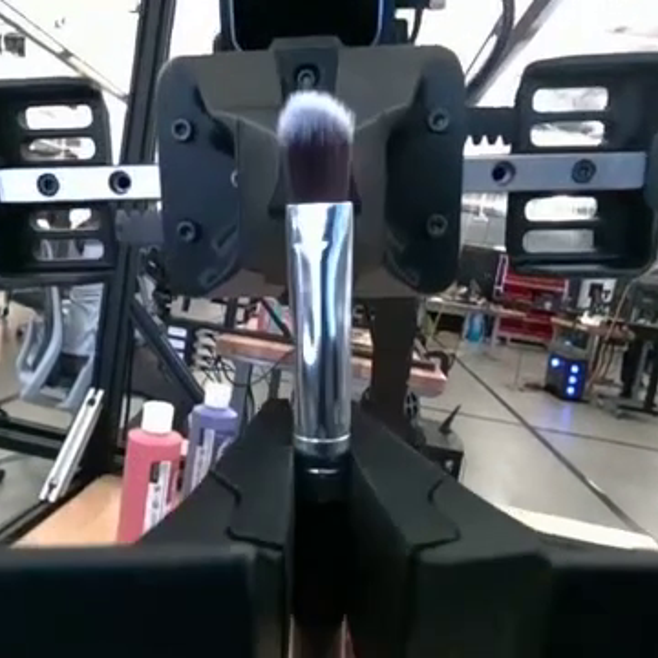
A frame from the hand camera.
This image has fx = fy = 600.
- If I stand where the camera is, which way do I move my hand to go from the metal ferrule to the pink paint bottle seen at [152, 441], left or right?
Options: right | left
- left
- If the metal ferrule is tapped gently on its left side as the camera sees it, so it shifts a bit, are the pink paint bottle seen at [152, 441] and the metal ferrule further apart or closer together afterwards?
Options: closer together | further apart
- further apart
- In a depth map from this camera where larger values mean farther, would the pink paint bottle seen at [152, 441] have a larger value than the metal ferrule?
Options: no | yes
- yes
